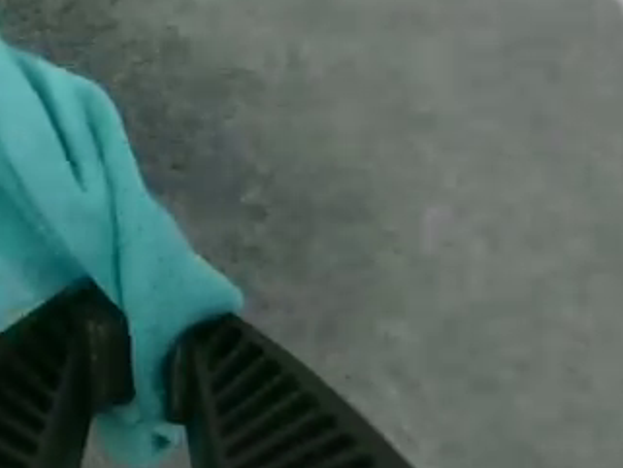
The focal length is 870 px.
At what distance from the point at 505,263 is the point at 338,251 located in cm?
10.6

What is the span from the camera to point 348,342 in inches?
15.62

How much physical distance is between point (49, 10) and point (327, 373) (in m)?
0.193

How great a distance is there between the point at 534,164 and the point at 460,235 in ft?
0.216

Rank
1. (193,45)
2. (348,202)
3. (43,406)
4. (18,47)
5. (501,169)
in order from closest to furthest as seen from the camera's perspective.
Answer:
(43,406), (18,47), (193,45), (348,202), (501,169)

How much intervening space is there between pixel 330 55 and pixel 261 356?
11.57 inches

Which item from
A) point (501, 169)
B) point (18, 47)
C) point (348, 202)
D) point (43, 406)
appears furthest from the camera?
point (501, 169)

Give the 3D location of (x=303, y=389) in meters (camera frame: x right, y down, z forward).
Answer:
(-0.001, 0.019, 0.108)

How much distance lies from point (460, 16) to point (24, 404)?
0.381m

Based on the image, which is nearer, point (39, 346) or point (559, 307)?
point (39, 346)

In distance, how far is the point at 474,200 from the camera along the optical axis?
44.6 centimetres

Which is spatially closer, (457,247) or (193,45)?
(193,45)

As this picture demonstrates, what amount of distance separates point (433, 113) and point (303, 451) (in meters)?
0.347

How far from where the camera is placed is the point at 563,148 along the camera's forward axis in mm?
485

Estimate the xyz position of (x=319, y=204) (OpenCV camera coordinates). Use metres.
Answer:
(0.003, -0.013, 0.389)

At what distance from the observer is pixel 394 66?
1.366 ft

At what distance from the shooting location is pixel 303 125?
38.4 cm

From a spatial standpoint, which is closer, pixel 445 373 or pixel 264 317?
pixel 264 317

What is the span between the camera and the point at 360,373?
40.1cm

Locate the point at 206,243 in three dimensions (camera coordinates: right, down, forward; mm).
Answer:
(-42, 4, 354)

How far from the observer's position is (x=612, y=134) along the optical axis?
1.671ft

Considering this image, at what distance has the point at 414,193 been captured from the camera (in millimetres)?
421

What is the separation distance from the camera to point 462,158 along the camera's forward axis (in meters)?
0.441
